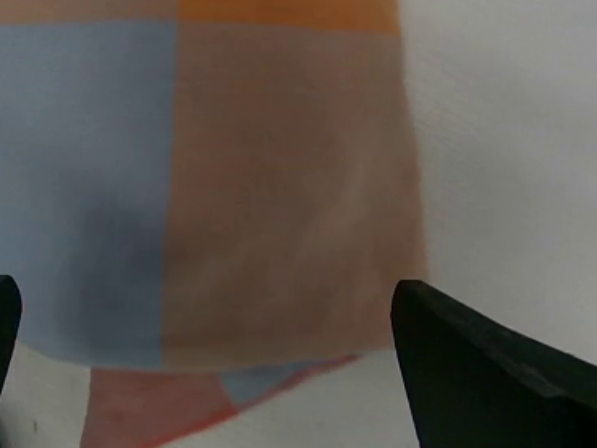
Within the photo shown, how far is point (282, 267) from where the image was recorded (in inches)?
8.12

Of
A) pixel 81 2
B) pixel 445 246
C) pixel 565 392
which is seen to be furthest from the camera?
pixel 445 246

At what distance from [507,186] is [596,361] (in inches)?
2.69

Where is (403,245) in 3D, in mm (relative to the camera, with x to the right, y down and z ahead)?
(34, 7, 216)

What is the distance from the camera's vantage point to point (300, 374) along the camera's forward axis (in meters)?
0.22

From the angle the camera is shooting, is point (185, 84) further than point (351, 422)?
No

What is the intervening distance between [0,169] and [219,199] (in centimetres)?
7.5

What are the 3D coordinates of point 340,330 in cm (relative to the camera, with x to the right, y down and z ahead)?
(1.4, 3.6, 21.5)

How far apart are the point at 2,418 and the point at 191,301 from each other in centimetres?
9.3

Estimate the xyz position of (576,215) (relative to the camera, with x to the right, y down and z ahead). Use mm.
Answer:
(91, -3, 218)

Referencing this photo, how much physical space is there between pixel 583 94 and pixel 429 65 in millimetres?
50

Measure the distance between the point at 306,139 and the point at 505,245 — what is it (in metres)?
0.08

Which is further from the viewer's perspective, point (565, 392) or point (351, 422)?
point (351, 422)

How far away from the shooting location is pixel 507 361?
0.316 feet

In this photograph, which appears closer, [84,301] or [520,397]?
[520,397]

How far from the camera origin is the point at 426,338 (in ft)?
0.42

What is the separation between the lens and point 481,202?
216 millimetres

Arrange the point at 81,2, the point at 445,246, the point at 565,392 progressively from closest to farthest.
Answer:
the point at 565,392
the point at 81,2
the point at 445,246

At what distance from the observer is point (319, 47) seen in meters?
0.20

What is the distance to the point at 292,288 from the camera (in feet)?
0.68

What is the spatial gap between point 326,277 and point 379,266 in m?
0.02

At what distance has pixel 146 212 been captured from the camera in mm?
202

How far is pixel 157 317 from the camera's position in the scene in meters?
0.21
